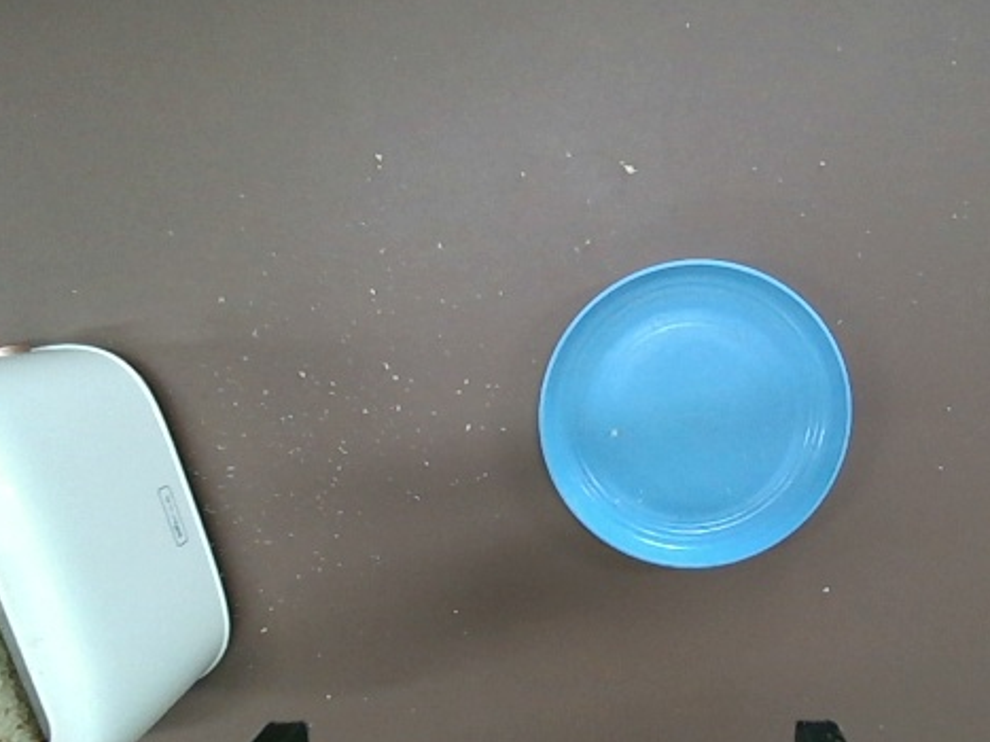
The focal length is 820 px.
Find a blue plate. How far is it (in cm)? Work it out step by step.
Pixel: (696, 389)
Edges: (539, 414), (851, 414)
Size in the image = 851 − 539 = 312 px
Actual size ≈ 19.8 cm
Depth = focal length × actual size / size in the image = 820 × 19.8 / 312 = 52.0 cm
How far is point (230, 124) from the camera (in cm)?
49.6
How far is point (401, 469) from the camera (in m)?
0.539
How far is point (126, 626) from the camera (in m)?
0.426
